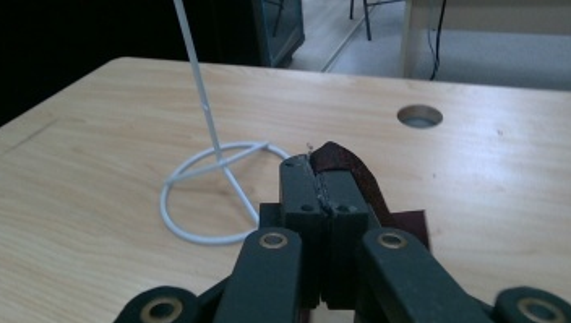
Q1. Compute the depth of the point at [341, 90] in camera coordinates. Answer in a sentence.
A1. The distance between the lens and the point at [341, 90] is 46.3 cm.

Q2. Depth comparison between the point at [145, 18] and the point at [62, 44]: which is farther? Answer in a sentence.
A2. For the point at [145, 18] versus the point at [62, 44], the deeper object is the point at [145, 18].

Q3. What's the as-the-crow-flies distance from the point at [62, 44] to the point at [557, 2]? Answer in a sentence.
A3. The vector from the point at [62, 44] to the point at [557, 2] has a length of 153.3 cm.

Q4. Is the camera more than 10 cm away from the point at [133, 286]? Reply YES or NO.
A4. YES.

Q5. Find the distance between the point at [531, 138] and the camera. Answer in a sentence.
A5. The camera is separated from the point at [531, 138] by 34.9 cm.

Q6. From the camera's point of view, is the point at [469, 38] more than 340 cm away? Reply YES or NO.
A6. NO.

Q7. Camera distance of the point at [557, 2]? Answer in a sentence.
A7. Relative to the camera, the point at [557, 2] sits at a depth of 118.0 cm.

